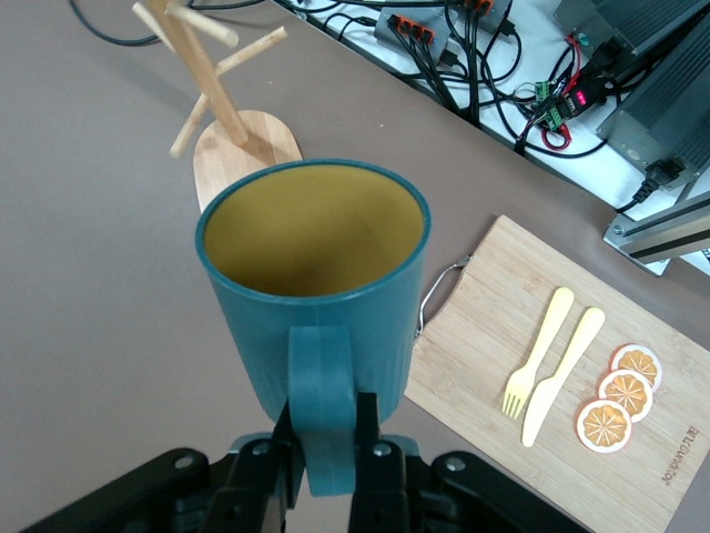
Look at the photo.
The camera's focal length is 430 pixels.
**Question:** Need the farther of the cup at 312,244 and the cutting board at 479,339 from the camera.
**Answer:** cutting board

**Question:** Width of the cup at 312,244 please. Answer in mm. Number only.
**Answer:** 69

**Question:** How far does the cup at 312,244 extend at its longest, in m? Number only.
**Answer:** 0.111

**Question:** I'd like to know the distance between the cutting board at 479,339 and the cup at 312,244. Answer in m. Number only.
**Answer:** 0.344

